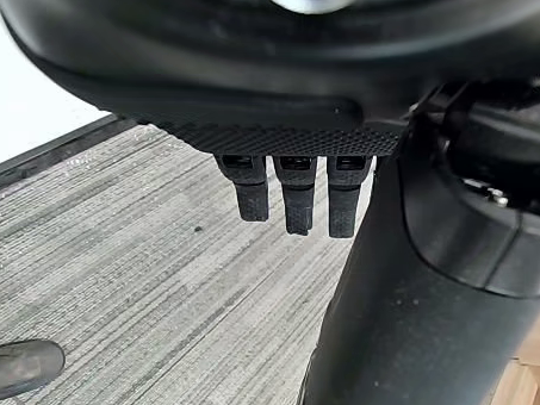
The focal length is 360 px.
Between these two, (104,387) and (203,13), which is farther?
(104,387)

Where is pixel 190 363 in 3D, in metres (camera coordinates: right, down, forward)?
(-0.131, 0.270, 0.624)

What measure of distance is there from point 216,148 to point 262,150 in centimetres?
1.2

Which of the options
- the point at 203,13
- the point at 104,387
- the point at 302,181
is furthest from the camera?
the point at 104,387

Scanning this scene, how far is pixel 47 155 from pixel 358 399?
0.641m

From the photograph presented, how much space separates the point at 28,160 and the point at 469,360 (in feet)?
2.160

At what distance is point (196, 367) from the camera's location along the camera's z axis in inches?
24.69

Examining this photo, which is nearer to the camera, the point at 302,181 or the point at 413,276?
the point at 413,276

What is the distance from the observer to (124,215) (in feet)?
2.061

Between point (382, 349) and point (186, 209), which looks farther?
point (186, 209)

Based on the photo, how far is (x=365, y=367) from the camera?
0.208 feet

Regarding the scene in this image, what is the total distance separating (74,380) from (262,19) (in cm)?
63.9

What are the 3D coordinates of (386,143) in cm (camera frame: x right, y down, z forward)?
(2.9, -1.5, 8.7)

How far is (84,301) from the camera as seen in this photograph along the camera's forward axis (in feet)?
1.901

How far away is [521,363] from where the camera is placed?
1047mm

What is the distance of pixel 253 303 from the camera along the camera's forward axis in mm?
697

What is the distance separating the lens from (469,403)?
60 millimetres

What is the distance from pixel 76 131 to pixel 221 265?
11.98 inches

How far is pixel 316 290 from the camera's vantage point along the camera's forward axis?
2.558 ft

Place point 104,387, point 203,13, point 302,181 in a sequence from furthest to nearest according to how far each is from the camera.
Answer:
point 104,387, point 302,181, point 203,13

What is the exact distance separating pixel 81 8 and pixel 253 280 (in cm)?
68.0

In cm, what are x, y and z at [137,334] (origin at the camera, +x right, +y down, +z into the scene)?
(-20.3, 20.7, 60.0)

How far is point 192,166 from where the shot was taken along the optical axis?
69.8 centimetres
